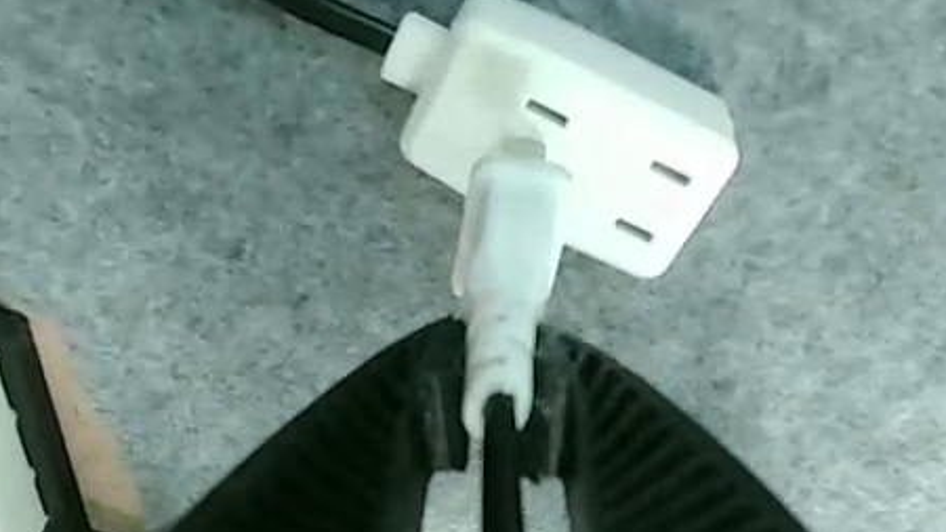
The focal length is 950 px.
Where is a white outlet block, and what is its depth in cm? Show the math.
Location: (644, 141)
Edges: (392, 46), (711, 203)
Apparent span = sqrt((711 - 392)**2 + (203 - 46)**2) = 356 px
Real span ~ 5.3 cm
Distance from the camera = focal length * real span / apparent span = 950 * 5.3 / 356 = 14.1 cm
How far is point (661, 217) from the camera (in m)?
0.145
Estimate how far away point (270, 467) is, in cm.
9.5
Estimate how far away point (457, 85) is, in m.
0.135
